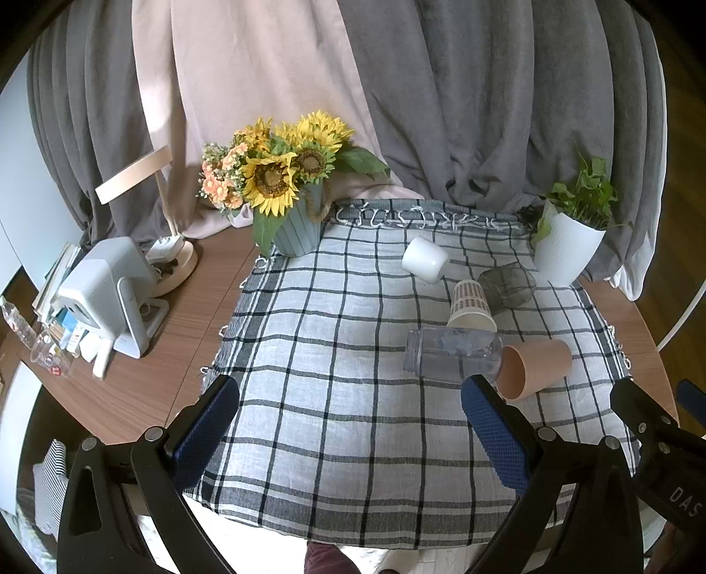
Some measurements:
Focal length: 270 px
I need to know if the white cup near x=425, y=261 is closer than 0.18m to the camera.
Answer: no
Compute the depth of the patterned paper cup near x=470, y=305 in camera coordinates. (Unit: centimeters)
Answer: 33.9cm
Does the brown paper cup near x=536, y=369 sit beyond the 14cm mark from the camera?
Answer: yes
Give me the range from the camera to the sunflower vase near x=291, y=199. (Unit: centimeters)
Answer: 36.1cm
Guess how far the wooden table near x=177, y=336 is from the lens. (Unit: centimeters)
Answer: 42.1cm
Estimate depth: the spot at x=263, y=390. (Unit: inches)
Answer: 13.5in
